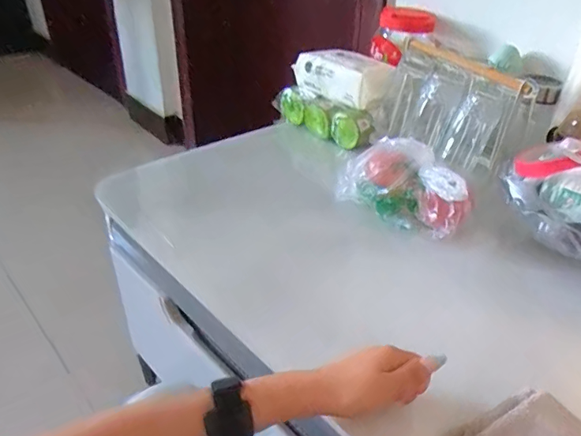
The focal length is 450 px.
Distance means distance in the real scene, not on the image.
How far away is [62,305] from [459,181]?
2.733 feet

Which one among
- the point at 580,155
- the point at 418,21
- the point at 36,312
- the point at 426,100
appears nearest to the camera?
the point at 580,155

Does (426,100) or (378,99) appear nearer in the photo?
(426,100)

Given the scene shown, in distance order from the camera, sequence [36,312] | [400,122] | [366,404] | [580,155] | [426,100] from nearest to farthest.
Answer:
[366,404]
[580,155]
[426,100]
[400,122]
[36,312]

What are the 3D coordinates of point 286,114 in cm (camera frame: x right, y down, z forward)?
(-0.7, -22.0, 96.1)

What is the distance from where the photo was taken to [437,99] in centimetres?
71.6

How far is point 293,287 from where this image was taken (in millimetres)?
1066

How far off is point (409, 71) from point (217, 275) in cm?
57.9

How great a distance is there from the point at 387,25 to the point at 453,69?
0.633 feet

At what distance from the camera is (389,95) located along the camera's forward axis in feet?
2.639

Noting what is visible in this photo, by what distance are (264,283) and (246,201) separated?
8.80 inches

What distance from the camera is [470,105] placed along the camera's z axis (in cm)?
66.7

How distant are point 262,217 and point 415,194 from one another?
401mm

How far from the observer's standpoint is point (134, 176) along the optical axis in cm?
83.5

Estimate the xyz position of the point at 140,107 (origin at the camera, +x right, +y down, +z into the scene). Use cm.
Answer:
(-58.7, -43.5, 183.9)

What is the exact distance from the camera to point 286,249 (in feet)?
3.357

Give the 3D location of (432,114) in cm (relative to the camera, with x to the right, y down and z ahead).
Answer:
(23.5, -17.2, 73.1)

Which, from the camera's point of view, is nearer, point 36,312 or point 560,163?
point 560,163

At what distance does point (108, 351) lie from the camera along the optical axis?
102.1 centimetres

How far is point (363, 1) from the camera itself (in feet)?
3.385

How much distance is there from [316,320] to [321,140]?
445 mm

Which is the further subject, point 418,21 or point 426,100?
point 418,21

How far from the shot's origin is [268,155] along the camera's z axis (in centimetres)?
90.8
